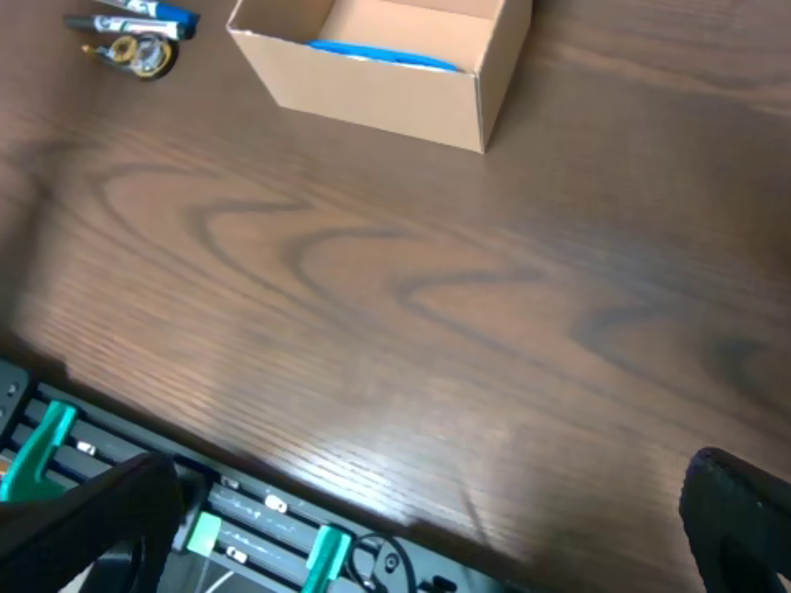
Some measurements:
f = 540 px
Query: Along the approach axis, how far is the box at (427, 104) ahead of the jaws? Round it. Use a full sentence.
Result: Along where the gripper points, the separation between its tips and the box at (427, 104) is 34 centimeters.
